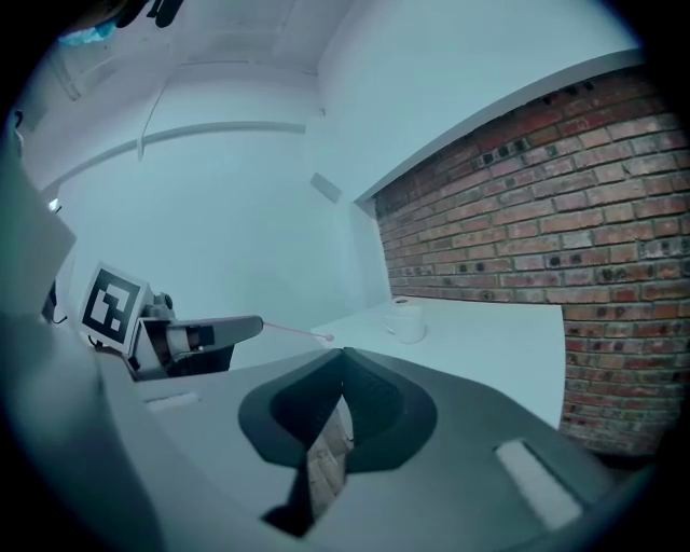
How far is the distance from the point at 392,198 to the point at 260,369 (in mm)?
1062

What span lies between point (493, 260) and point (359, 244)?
2.426 ft

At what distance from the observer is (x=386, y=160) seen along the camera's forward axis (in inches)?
28.21

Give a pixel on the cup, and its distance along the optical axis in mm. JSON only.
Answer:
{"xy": [405, 320], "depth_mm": 441}

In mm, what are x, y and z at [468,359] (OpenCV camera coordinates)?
(287, 201, 301)

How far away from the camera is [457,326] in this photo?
46.7 cm

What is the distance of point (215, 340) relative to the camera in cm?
12.8

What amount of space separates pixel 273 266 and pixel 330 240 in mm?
418

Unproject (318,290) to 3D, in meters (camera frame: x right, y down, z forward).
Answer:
(-0.176, 0.112, 1.054)

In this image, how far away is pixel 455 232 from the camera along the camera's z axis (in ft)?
2.12

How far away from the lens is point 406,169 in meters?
0.72

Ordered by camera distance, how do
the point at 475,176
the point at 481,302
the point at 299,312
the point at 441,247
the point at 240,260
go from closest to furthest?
the point at 475,176 < the point at 481,302 < the point at 441,247 < the point at 240,260 < the point at 299,312

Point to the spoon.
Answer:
[292, 329]

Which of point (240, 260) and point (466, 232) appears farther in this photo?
point (240, 260)

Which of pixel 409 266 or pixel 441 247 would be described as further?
pixel 409 266

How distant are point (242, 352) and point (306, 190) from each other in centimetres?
114.2

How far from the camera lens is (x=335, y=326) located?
2.402 feet

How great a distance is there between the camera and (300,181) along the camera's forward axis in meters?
1.04

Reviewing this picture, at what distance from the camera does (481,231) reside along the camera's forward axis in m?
0.54
